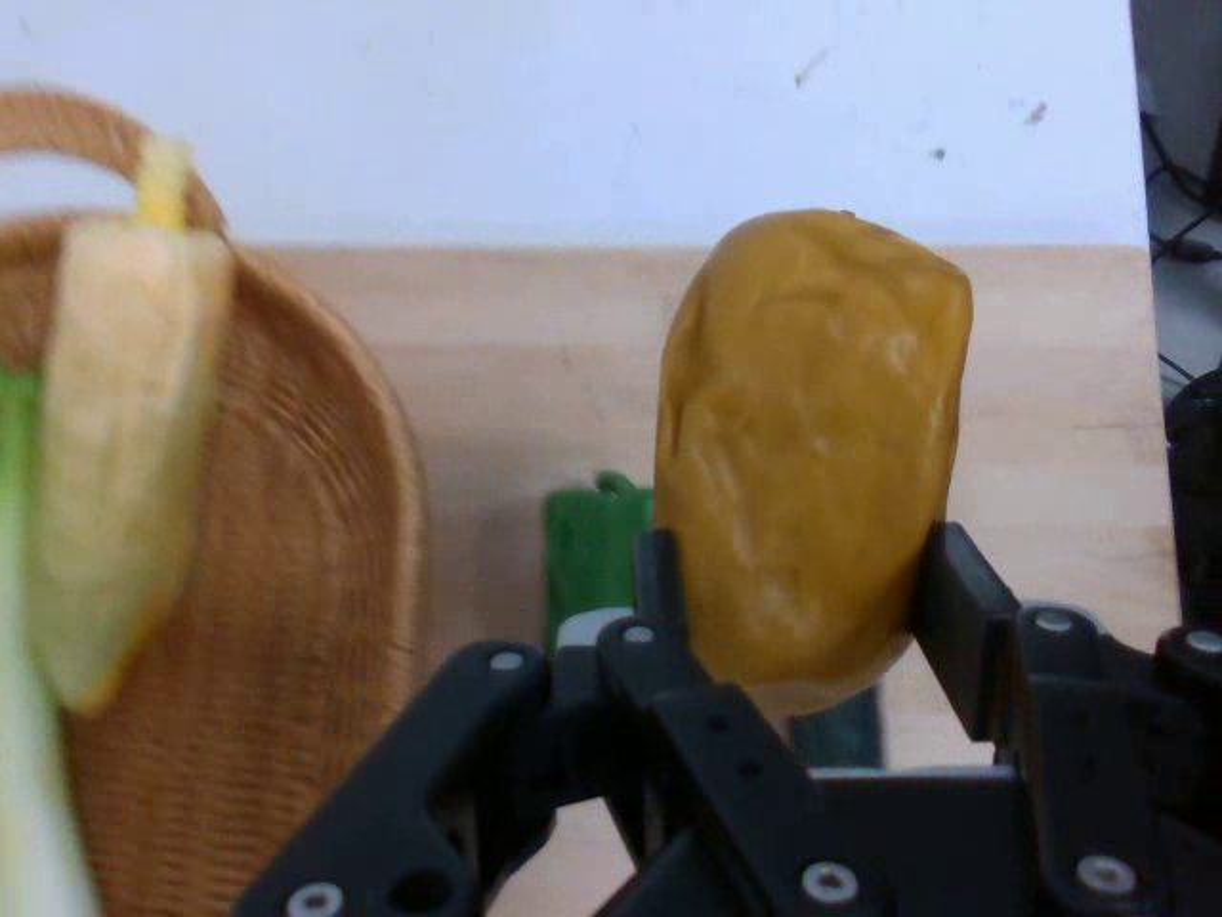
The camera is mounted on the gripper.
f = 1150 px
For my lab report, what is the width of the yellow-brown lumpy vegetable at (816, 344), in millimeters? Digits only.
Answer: 49
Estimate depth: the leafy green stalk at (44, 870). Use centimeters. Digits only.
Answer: 38.6
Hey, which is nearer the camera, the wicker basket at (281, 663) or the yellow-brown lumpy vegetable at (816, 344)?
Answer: yellow-brown lumpy vegetable
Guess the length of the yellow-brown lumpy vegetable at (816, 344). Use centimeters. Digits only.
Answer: 8.5
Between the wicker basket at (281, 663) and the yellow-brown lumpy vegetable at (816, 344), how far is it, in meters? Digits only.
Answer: 0.306
